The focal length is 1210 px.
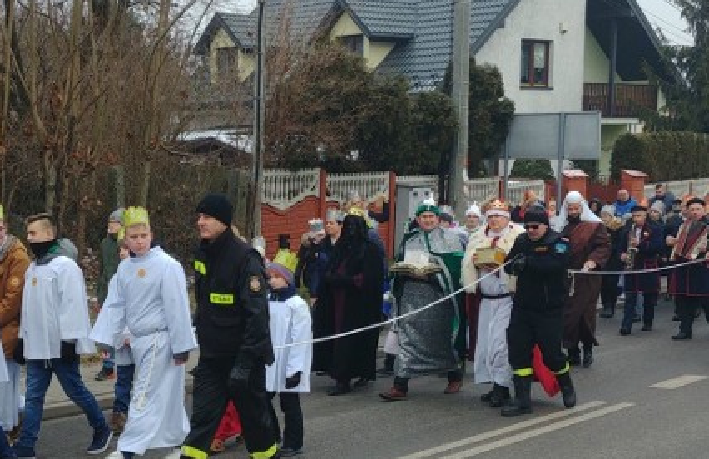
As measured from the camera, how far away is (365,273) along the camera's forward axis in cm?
1139

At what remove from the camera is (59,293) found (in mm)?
8442

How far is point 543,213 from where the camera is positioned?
10291 millimetres

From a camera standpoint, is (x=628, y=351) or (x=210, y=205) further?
(x=628, y=351)

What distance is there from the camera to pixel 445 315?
1138 cm

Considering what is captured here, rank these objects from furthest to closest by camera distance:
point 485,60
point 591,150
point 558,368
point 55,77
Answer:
point 485,60 > point 591,150 > point 55,77 > point 558,368

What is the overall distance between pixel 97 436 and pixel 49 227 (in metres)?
1.59

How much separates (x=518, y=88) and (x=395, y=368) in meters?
27.7

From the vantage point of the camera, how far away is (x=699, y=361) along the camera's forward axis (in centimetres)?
1364

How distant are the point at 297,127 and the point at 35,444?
44.4 feet

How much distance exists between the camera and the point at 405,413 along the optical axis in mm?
10477

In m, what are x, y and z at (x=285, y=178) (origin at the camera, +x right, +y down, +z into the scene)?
(-1.20, -0.88, 21.00)

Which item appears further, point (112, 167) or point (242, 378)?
point (112, 167)

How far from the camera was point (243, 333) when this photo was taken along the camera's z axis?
6.96m

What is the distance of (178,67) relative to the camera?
18.0 metres

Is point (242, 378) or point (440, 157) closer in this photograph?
point (242, 378)

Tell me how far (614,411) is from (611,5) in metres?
32.5

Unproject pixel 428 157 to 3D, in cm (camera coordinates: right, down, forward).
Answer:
(150, -147, 2491)

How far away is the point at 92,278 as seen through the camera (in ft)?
59.0

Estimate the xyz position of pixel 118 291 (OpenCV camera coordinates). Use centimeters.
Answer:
(-157, 42, 801)

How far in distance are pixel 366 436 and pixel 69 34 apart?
27.1 feet

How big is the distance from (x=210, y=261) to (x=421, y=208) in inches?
187

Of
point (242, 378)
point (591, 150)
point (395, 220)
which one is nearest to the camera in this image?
point (242, 378)
